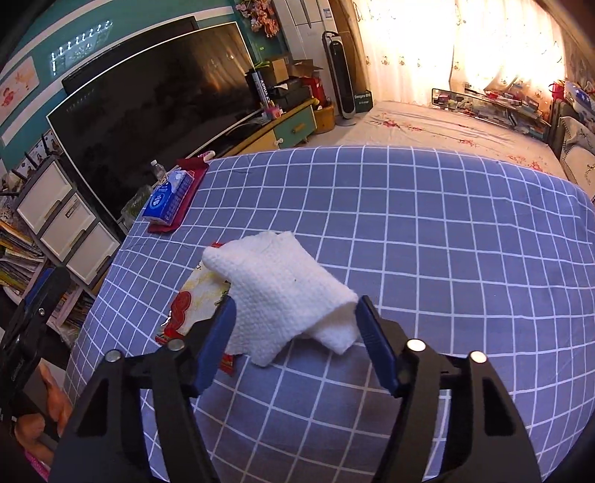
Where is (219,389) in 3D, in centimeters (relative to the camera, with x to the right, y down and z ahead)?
(-5.2, 10.0, 12.8)

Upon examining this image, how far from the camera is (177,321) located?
0.148 m

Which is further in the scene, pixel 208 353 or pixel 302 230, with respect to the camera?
pixel 302 230

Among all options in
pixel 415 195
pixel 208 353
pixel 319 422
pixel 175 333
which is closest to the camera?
pixel 208 353

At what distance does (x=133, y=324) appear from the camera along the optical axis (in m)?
0.181

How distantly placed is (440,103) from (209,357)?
2423 mm

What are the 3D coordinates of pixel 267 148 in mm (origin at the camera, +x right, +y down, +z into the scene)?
(-198, -656, 1486)

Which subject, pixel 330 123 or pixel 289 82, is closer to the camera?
pixel 289 82

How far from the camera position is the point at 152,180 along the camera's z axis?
46.92 inches

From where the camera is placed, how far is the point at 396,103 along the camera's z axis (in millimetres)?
1803

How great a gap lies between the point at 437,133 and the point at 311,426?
67.55 inches

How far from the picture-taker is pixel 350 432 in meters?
0.093

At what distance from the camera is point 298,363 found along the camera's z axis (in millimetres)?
130

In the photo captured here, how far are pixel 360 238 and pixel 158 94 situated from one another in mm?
1518

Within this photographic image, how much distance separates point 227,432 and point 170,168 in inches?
59.77

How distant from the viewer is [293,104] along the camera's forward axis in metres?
1.575

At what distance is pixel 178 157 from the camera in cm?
128.9

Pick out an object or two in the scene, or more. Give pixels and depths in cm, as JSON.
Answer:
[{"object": "white tissue", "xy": [283, 294], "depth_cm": 12.5}, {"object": "red wrapper", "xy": [193, 301], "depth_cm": 15.2}, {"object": "checked blue cloth", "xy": [428, 230], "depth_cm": 16.3}]
